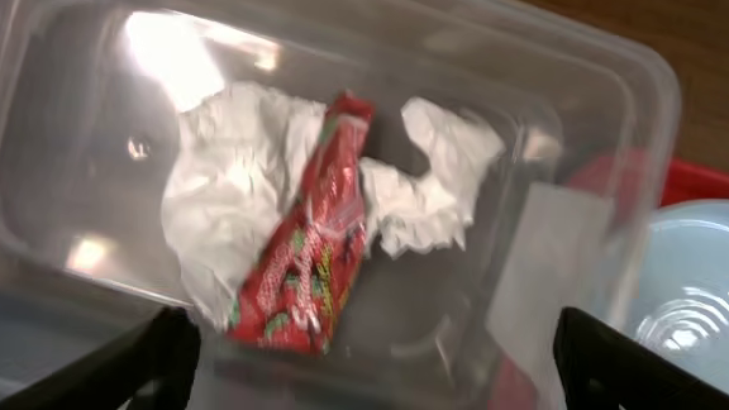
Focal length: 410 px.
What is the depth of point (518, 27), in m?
0.136
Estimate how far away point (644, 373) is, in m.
0.064
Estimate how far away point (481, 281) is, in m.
0.234
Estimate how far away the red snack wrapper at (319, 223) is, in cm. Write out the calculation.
Actual span ≈ 13.5 cm
Opposite edges: (272, 347), (366, 102)
Span in pixels = sqrt((366 - 272)^2 + (347 - 102)^2) = 262 px
Depth = focal length * actual span / span in pixels = 410 * 13.5 / 262 = 21.1 cm
